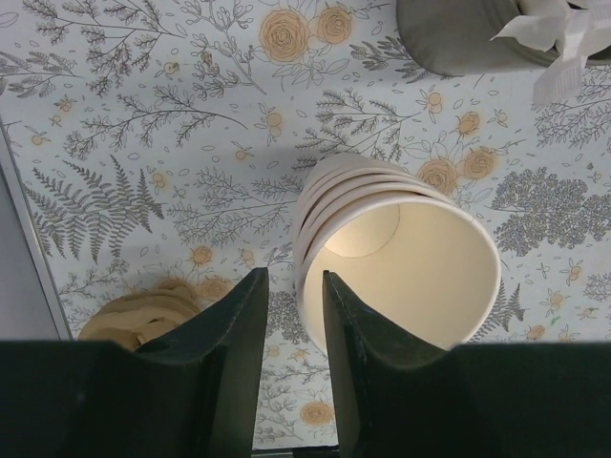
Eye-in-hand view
### From where the camera stands, is the spot at pixel x=184, y=264 or the spot at pixel x=343, y=242 closer?
(a) the spot at pixel x=343, y=242
(b) the spot at pixel x=184, y=264
a

### Can you measure the spot at pixel x=173, y=201 to the spot at pixel x=15, y=326?
(a) 21.8 centimetres
(b) 76.3 centimetres
(c) 40.8 centimetres
(d) 142.7 centimetres
a

### Range to the spot at pixel x=57, y=205?
(a) 34.6 centimetres
(b) 67.3 centimetres
a

### distance camera the spot at pixel x=435, y=145
(a) 92.5 centimetres
(b) 65.9 centimetres
(c) 46.9 centimetres
(d) 33.3 centimetres
d

### Is the spot at pixel x=15, y=54 farther from the camera than the spot at pixel x=15, y=326, or is it the other way around?
(a) the spot at pixel x=15, y=54
(b) the spot at pixel x=15, y=326
b

